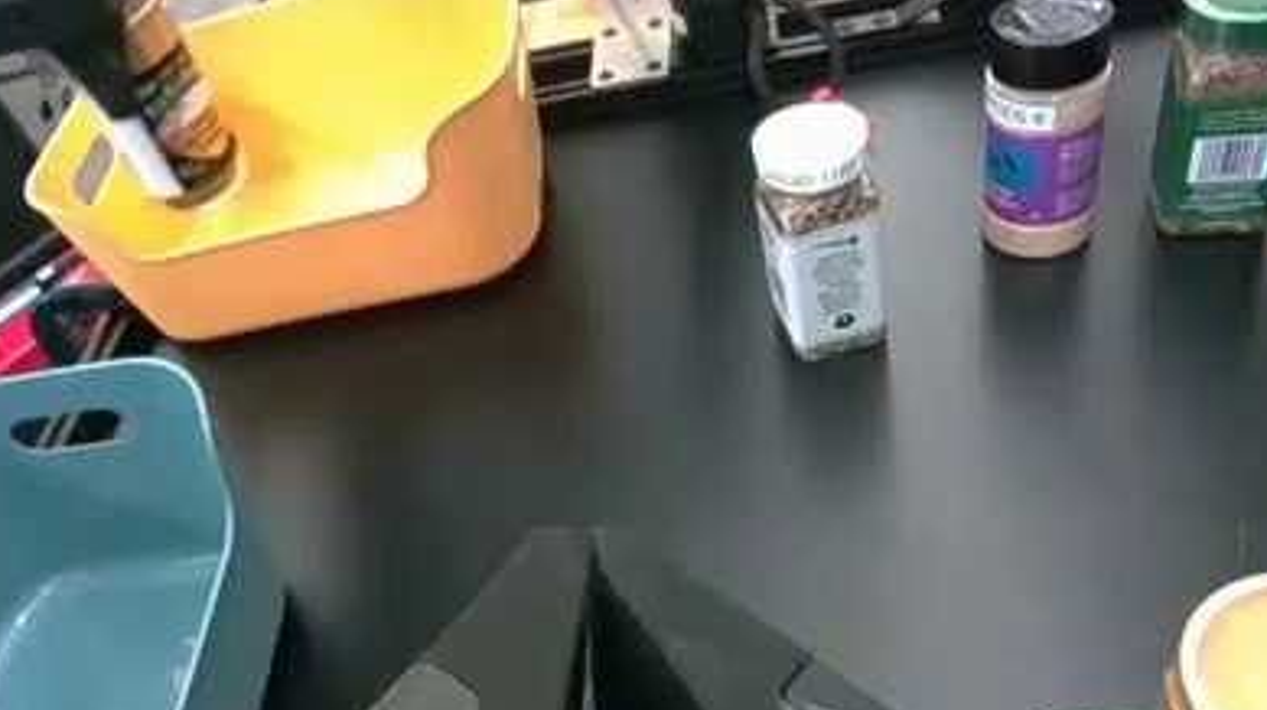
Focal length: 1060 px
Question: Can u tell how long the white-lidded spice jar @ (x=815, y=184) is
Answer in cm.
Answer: I'd guess 11.1 centimeters.

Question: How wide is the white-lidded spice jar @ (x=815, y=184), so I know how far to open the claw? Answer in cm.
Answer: It measures about 4.7 centimeters.

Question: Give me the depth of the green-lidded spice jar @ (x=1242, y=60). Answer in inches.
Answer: It's roughly 15.9 inches from the lens.

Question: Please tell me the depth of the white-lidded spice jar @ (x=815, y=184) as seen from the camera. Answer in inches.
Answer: Somewhere near 16.3 inches.

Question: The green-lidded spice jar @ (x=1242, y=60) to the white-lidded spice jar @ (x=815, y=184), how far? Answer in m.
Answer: About 0.171 meters, straight-line.

